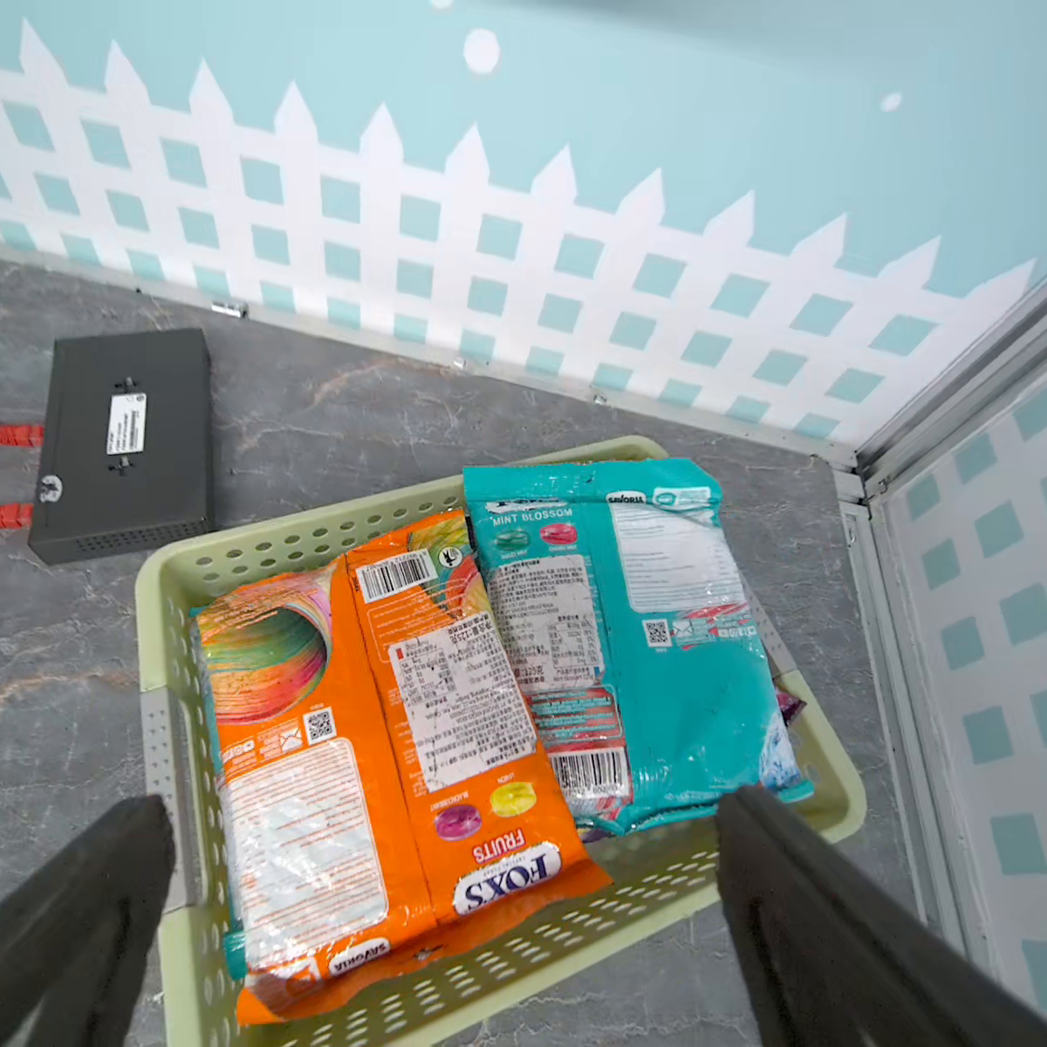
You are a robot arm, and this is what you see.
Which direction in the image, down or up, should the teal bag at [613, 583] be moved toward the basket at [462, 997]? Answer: down
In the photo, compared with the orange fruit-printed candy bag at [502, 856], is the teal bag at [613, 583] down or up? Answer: up
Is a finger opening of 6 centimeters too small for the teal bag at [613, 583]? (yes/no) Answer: yes
